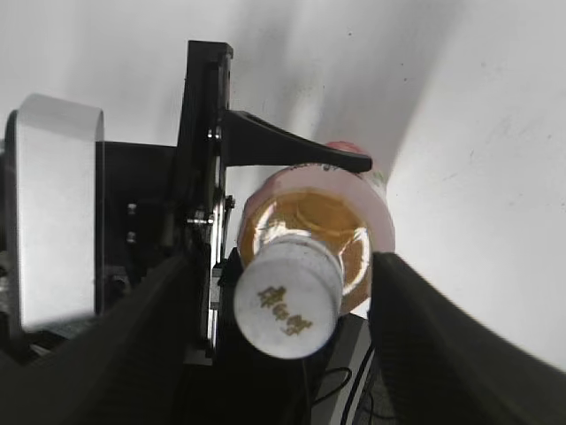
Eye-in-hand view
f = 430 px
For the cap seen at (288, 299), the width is 0.03 m.
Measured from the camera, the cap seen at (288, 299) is 0.11 m away.
